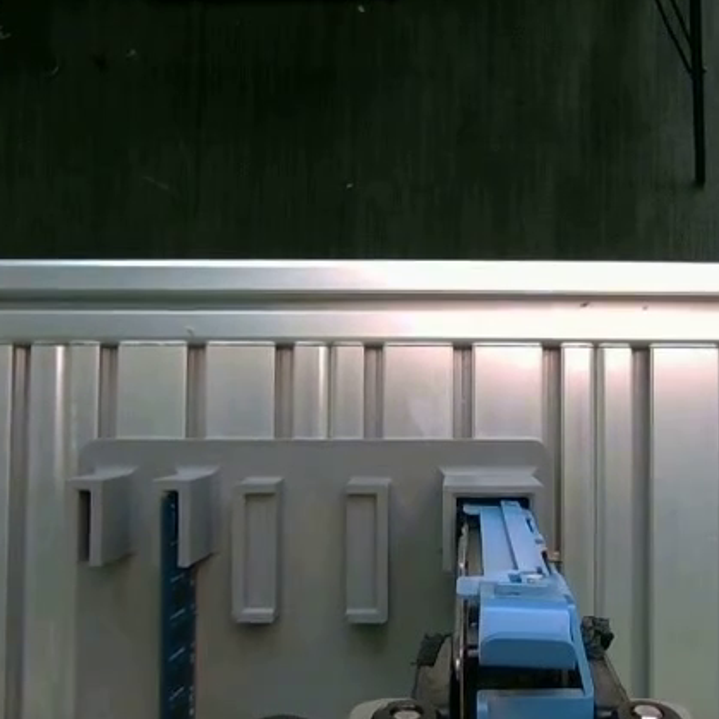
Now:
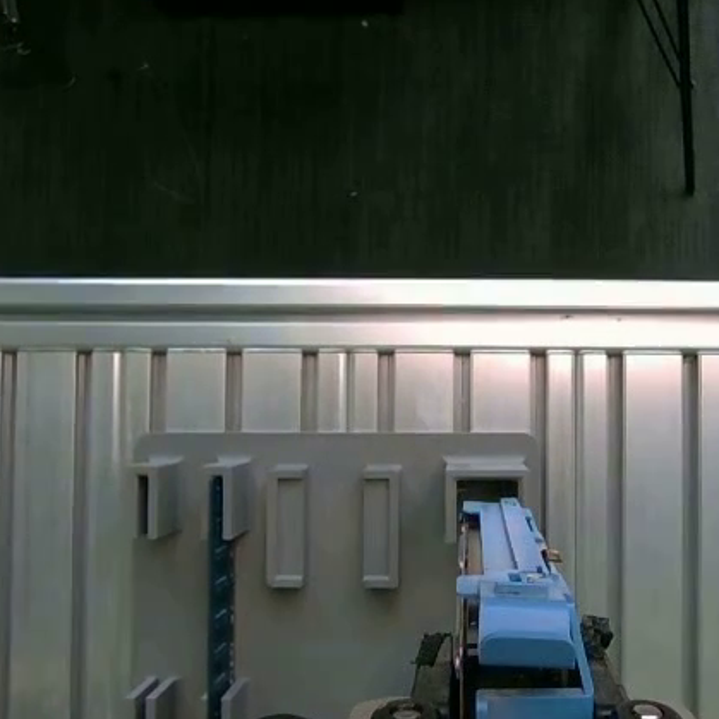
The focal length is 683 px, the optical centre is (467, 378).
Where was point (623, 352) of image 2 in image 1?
[651, 345]
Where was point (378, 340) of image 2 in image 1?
[364, 331]
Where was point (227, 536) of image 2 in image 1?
[184, 562]
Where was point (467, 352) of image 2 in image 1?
[468, 346]
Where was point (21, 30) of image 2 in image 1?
[0, 12]
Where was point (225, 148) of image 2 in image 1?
[215, 138]
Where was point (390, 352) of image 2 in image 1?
[378, 346]
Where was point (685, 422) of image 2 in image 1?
out of view
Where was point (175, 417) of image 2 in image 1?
[128, 422]
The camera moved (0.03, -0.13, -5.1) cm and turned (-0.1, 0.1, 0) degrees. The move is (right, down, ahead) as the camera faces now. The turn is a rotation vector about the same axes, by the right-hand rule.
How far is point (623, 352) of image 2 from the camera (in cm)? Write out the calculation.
Same point in image 1: (651, 345)
Lens distortion: small
With the camera's turn undone = (651, 345) rotated by (0.1, -0.1, 0) degrees = (650, 344)
Disparity in x = 650 - 623 = 27 px
Pixels from centre = 650 - 467 = 183 px
Depth = (focal length × move right - pixels from centre × move ahead) / disparity = (683 × 0.03 - 183 × (-5.1)) / 27 = (20.49 - (-933.3)) / 27 = 953.79 / 27 = 35.3 cm
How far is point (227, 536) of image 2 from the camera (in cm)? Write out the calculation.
Same point in image 1: (184, 562)
Lens distortion: small
With the camera's turn undone = (184, 562) rotated by (0.1, -0.1, 0) degrees = (183, 561)
Disparity in x = 183 - 227 = -44 px
Pixels from centre = 183 - 467 = -284 px
Depth = (focal length × move right - pixels from centre × move ahead) / disparity = (683 × 0.03 - (-284) × (-5.1)) / (-44) = (20.49 - 1448.4) / (-44) = -1427.91 / (-44) = 32.5 cm
